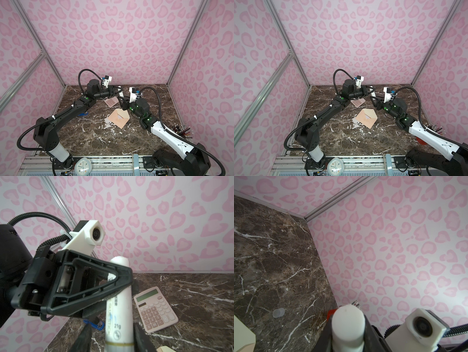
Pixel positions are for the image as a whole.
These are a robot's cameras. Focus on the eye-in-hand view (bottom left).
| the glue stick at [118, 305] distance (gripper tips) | 2 centimeters. |
